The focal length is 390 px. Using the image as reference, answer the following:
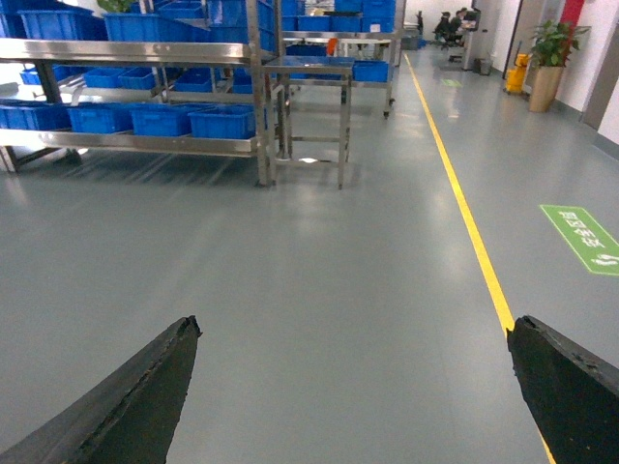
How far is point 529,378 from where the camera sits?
0.296 ft

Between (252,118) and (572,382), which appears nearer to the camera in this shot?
(572,382)

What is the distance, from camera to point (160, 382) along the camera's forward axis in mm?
79

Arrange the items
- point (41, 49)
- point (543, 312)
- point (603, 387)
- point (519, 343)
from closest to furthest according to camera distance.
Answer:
point (603, 387) < point (519, 343) < point (543, 312) < point (41, 49)

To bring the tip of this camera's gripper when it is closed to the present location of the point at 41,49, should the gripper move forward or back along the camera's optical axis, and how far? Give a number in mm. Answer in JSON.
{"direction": "forward", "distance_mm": 2227}

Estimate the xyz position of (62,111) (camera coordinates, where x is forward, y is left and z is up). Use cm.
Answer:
(265.1, 172.4, 88.4)

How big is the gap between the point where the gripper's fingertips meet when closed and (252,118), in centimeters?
260.4

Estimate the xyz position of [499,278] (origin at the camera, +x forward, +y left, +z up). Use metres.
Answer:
(1.785, -0.855, -0.179)

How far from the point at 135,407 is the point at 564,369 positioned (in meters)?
0.085

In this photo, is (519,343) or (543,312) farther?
(543,312)

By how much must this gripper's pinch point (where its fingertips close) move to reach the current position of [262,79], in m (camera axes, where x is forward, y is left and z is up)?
(2.233, 0.321, 0.992)

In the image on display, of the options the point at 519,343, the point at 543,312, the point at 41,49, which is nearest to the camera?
the point at 519,343

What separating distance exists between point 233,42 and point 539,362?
9.456 ft

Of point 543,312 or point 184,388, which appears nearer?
point 184,388

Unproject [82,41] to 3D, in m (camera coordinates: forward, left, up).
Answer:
(2.306, 1.378, 1.190)

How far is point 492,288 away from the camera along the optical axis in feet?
5.656

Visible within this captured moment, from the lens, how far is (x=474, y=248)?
6.603 ft

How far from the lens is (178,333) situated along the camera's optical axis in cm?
8.9

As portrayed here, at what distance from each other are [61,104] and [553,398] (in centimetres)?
329.4

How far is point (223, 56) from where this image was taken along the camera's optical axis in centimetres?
215.0

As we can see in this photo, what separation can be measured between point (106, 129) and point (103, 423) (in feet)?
9.713

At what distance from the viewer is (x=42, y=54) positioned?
2.341m

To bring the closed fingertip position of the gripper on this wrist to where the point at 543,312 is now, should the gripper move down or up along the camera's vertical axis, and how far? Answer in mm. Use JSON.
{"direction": "down", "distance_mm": 276}

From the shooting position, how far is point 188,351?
94 millimetres

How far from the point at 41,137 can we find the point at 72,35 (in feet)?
2.331

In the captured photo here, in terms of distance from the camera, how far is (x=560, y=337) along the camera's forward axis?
0.087 meters
